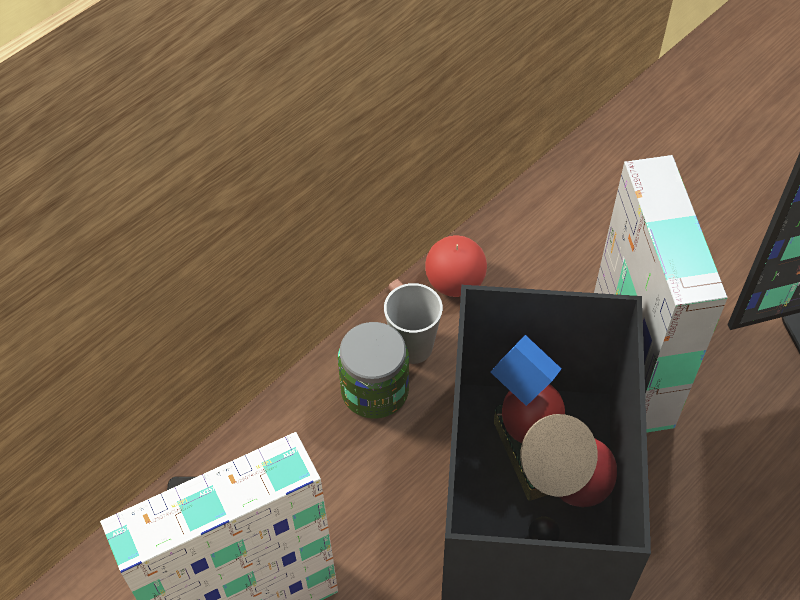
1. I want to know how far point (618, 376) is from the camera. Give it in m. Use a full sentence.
The scene depth at point (618, 376) is 1.42 m.
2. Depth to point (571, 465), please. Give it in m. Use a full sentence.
The scene depth at point (571, 465) is 1.30 m.
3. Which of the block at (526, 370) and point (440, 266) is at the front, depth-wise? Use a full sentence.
Of point (440, 266) and the block at (526, 370), the one nearer the lens is the block at (526, 370).
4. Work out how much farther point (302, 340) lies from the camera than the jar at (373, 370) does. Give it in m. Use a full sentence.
Relative to the jar at (373, 370), point (302, 340) is further back by 0.80 m.
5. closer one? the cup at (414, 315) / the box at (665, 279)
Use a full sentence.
The nearer to the camera, of the cup at (414, 315) and the box at (665, 279), is the box.
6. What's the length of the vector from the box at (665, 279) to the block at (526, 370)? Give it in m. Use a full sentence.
The real-world distance between the box at (665, 279) and the block at (526, 370) is approximately 0.19 m.
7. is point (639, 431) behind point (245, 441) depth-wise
No
